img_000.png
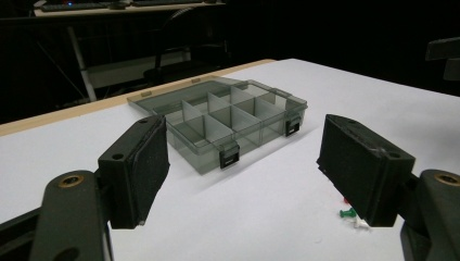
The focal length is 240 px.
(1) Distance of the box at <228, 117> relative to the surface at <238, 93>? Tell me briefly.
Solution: Just about 6.8 centimeters.
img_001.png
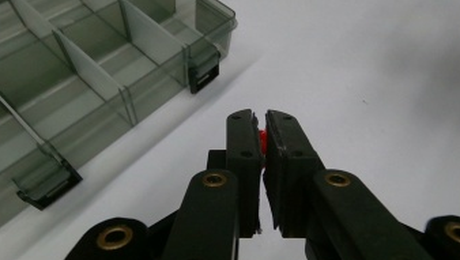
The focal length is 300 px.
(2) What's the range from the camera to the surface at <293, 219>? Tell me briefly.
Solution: 7.7 centimeters.
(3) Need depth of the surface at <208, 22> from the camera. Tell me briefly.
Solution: Close to 23.1 centimeters.
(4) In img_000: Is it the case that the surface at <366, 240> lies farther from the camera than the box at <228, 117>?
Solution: no
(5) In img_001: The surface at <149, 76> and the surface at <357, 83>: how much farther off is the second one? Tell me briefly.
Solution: I'd say 6.9 centimeters.
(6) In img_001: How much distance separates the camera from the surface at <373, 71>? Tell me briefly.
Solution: Looks like 25.4 centimeters.
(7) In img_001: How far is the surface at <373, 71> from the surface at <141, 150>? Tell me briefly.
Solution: Just about 20.3 centimeters.
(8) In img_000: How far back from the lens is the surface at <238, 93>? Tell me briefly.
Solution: Roughly 40.5 centimeters from the viewpoint.
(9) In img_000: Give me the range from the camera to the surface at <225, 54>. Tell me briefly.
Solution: The camera is 117.9 centimeters from the surface at <225, 54>.
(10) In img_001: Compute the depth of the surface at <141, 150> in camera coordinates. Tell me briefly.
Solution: 19.5 centimeters, roughly.
